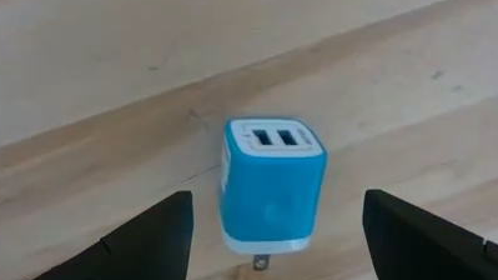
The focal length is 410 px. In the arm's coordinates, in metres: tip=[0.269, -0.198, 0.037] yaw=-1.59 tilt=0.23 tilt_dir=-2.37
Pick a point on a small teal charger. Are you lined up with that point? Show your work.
Small teal charger: at (275, 154)
Where the gripper would land: (270, 175)
Gap right in the picture ≈ 0.002 m
Gap up in the picture ≈ 0.006 m
Picture right, in the arm's axes = (cos(yaw), sin(yaw)) = (cos(-1.59), sin(-1.59)) = (-0.019, -1.000)
Picture up, in the arm's axes = (-sin(yaw), cos(yaw)) = (1.000, -0.019)
Move = gap right × picture right + gap up × picture up = 0.002 × (-0.019, -1.000) + 0.006 × (1.000, -0.019) = (0.006, -0.002) m
Target = tip + move = (0.269, -0.198) + (0.006, -0.002) = (0.275, -0.200) m
Length of the move = √(0.006² + (-0.002)²) = 0.006 m
Lined up (within 0.02 m)? 0.006 < 0.02, so yes
